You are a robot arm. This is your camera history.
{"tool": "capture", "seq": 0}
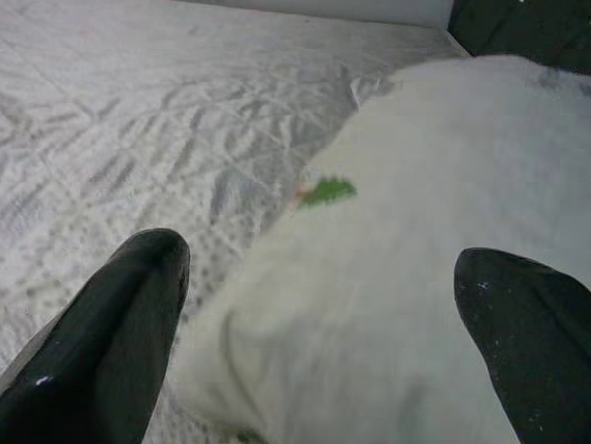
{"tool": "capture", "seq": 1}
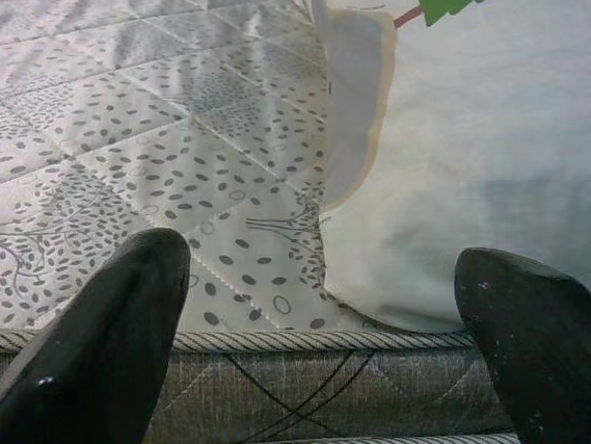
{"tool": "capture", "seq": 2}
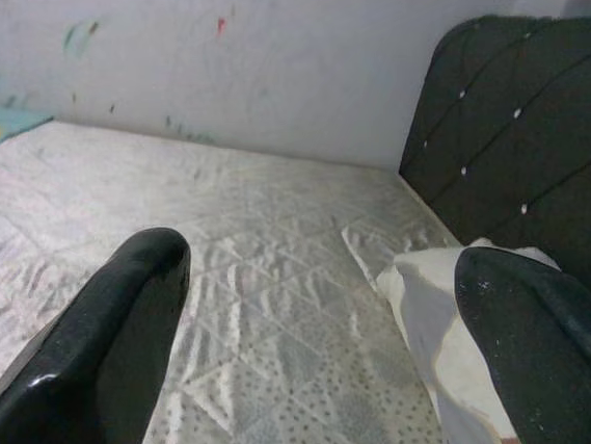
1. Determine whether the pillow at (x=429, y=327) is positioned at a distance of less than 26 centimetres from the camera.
no
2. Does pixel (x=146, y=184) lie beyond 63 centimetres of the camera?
yes
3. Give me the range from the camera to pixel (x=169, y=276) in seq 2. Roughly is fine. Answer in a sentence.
Pixel (x=169, y=276) in seq 2 has a depth from the camera of 9 centimetres.
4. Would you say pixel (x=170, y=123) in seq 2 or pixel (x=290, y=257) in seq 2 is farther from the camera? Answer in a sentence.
Seen from the camera, of pixel (x=170, y=123) in seq 2 and pixel (x=290, y=257) in seq 2 the further one is pixel (x=170, y=123) in seq 2.
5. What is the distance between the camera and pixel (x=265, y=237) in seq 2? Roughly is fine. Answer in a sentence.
Pixel (x=265, y=237) in seq 2 is at a depth of 93 centimetres.
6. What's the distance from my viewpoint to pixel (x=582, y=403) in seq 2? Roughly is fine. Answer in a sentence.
From where the picture was taken, pixel (x=582, y=403) in seq 2 is about 6 centimetres away.
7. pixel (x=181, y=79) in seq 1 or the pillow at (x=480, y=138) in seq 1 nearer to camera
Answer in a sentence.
Comparing how far pixel (x=181, y=79) in seq 1 and the pillow at (x=480, y=138) in seq 1 are from the camera, the nearer is the pillow at (x=480, y=138) in seq 1.
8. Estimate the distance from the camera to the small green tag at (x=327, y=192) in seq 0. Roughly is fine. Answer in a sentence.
The camera sees the small green tag at (x=327, y=192) in seq 0 at a depth of 30 centimetres.
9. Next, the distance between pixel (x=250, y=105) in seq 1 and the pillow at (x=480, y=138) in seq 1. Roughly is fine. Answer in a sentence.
The real-world distance between pixel (x=250, y=105) in seq 1 and the pillow at (x=480, y=138) in seq 1 is approximately 24 centimetres.
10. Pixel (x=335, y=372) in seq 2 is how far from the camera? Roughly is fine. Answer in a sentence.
Pixel (x=335, y=372) in seq 2 sits 61 centimetres from the camera.
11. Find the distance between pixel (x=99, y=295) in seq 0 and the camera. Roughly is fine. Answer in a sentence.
Relative to the camera, pixel (x=99, y=295) in seq 0 sits at a depth of 7 centimetres.
